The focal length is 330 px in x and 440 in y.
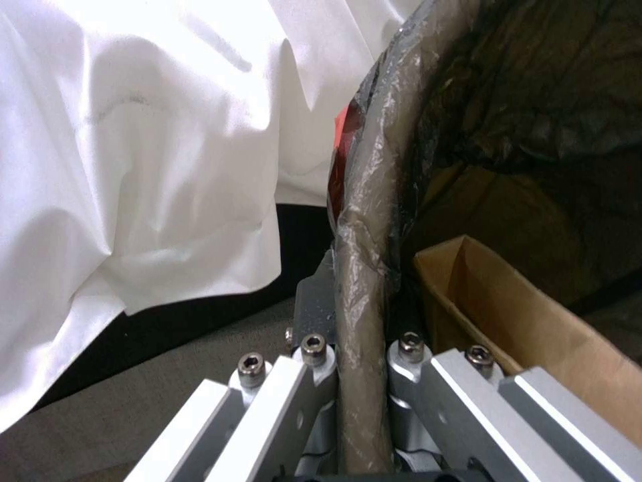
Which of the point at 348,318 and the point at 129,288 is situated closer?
the point at 348,318

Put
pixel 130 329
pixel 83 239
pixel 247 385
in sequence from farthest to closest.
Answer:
pixel 130 329 > pixel 83 239 > pixel 247 385

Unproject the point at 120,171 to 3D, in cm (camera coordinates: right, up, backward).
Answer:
(-11.6, 3.1, -18.7)

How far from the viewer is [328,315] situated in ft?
0.379

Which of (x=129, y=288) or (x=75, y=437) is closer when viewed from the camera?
(x=129, y=288)

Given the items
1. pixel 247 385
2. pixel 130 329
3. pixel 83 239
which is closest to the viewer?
pixel 247 385

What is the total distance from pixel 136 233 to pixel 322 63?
0.149 m

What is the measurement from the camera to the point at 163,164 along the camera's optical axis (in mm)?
197

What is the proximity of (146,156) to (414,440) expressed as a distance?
7.20 inches

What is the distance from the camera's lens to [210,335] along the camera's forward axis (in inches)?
14.44

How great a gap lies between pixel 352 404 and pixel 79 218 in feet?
0.567

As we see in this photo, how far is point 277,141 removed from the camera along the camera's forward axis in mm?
209

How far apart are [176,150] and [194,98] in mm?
27

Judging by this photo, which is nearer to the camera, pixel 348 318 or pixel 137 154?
pixel 348 318

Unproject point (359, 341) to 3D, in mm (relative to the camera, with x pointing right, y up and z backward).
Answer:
(11, -22, -95)

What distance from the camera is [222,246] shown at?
22.8 centimetres

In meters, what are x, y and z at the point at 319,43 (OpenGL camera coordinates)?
(-0.001, 0.103, -0.224)

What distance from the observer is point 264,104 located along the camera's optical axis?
0.197 m

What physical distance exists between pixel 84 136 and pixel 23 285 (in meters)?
0.069

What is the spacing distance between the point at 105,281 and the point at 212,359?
181mm

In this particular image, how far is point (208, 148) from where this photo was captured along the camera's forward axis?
20.1cm

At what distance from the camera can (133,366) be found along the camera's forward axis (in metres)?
0.343

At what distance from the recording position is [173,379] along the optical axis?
363 millimetres
